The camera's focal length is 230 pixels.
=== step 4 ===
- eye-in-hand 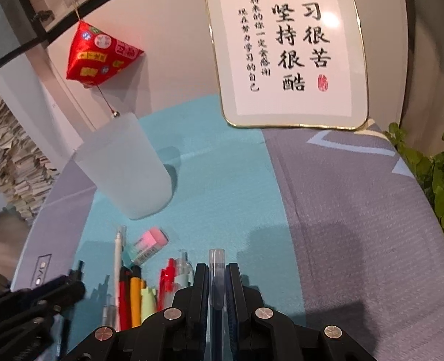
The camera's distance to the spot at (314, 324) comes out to 12.1 cm.
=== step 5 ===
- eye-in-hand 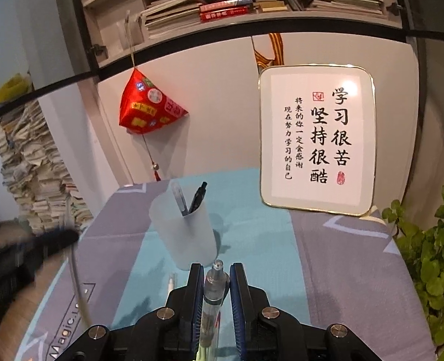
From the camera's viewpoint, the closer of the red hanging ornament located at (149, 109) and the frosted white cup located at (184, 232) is the frosted white cup.
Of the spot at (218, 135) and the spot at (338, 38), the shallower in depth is the spot at (338, 38).
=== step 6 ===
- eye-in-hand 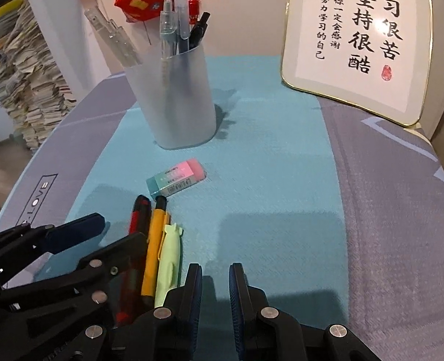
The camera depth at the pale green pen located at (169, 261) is 13.7 cm.
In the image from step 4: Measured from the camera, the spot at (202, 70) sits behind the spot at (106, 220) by 31.1 cm.
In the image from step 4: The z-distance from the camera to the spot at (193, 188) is 24.7 cm.
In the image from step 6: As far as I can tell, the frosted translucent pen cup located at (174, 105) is 18.2 cm from the camera.
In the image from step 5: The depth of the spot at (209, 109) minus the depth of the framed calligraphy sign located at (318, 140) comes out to 32.1 cm.
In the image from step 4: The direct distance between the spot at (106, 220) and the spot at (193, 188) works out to 12.2 cm.
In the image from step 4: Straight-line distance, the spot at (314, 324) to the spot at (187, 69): 61.8 cm.
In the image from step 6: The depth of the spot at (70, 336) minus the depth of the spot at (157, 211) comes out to -10.9 cm.
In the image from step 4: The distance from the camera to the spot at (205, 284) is 9.4 cm.
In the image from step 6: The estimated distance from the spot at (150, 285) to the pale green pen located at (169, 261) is 2.1 cm.
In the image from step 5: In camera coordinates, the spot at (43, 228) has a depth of 117.8 cm.
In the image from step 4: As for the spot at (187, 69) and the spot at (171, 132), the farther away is the spot at (187, 69).
